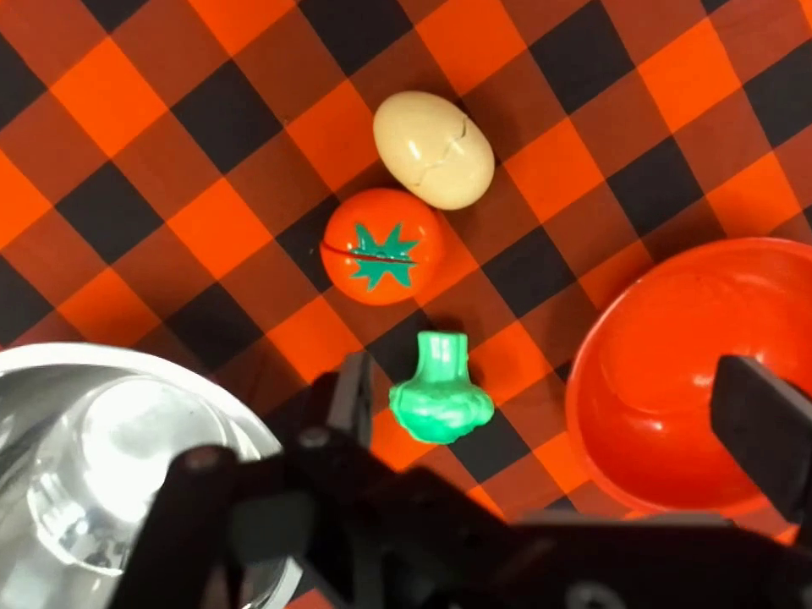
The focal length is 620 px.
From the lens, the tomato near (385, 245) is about 11 inches away.
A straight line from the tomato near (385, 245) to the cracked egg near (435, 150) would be 2 inches long.
